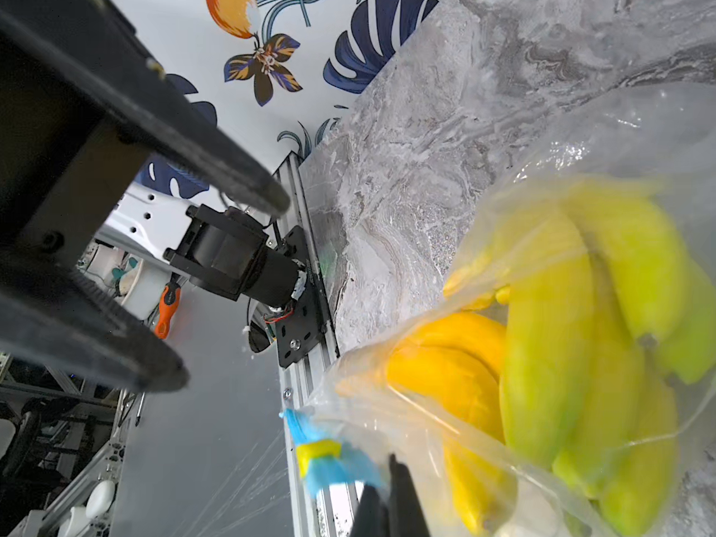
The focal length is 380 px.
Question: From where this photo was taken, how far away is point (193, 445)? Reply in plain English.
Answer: Looking through the camera, point (193, 445) is about 53.8 centimeters away.

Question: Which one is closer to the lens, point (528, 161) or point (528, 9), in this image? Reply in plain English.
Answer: Checking point (528, 161) against point (528, 9), the one with less depth is point (528, 161).

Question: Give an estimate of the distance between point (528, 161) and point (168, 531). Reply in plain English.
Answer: The distance of point (528, 161) from point (168, 531) is about 58.5 centimeters.

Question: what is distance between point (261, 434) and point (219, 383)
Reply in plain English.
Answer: Taking depth into account, point (261, 434) and point (219, 383) are 14.7 centimeters apart.

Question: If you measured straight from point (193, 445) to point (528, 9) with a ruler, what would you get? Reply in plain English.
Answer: The direct distance between point (193, 445) and point (528, 9) works out to 66.8 centimeters.

